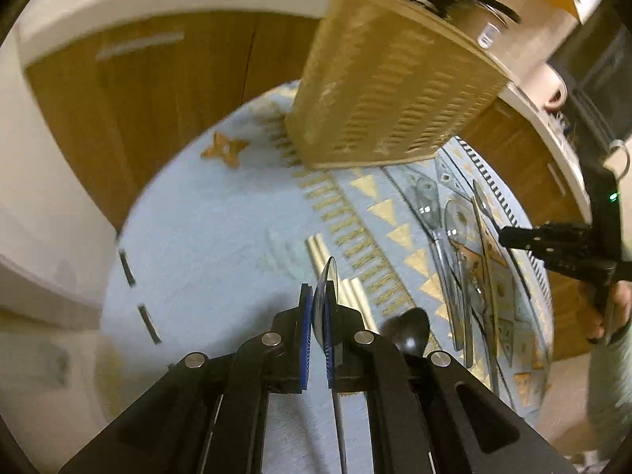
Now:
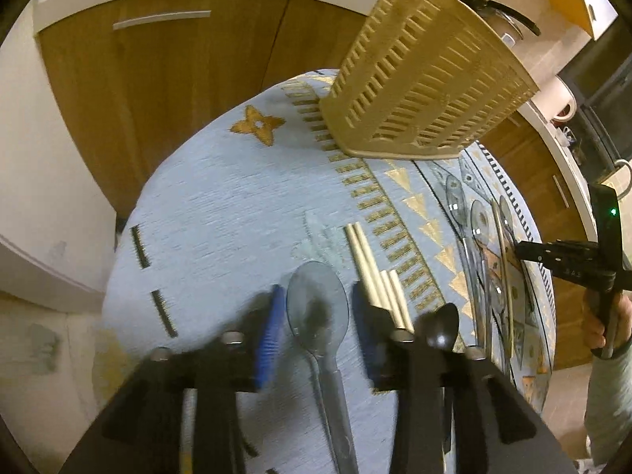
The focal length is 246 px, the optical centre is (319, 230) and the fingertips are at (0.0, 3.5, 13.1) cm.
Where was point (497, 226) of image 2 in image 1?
[478, 224]
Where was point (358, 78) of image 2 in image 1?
[314, 92]
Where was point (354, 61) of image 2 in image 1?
[311, 75]
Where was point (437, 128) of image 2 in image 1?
[401, 133]
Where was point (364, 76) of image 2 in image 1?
[319, 90]
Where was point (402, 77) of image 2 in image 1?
[355, 86]
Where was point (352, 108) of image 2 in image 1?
[311, 123]
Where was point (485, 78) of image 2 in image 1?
[444, 78]
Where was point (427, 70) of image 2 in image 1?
[381, 76]
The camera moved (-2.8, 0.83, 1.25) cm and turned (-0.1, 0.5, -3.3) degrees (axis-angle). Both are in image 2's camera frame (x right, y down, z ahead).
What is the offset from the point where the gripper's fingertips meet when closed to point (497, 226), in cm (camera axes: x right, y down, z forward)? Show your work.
Same point in image 1: (478, 224)
Lens distortion: too large to triangulate
Estimated depth ≈ 25.8 cm
Right of the camera ≈ 23.2 cm
Down from the camera ≈ -0.5 cm
From the fingertips = (right, down, depth) - fingertips = (23.2, -0.5, 25.8) - (0.0, 3.5, 13.1) = (23.2, -4.0, 12.7) cm
Would closing now pinch that exact spot? no
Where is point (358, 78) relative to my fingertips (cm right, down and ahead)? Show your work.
Same point in image 1: (314, 92)
Lens distortion: too large to triangulate
Estimated depth ≈ 16.0 cm
Right of the camera ≈ 3.0 cm
Down from the camera ≈ -11.6 cm
From the fingertips = (right, down, depth) - fingertips = (3.0, -11.6, 16.0) - (0.0, 3.5, 13.1) = (3.0, -15.1, 2.9) cm
Would closing now pinch that exact spot? no
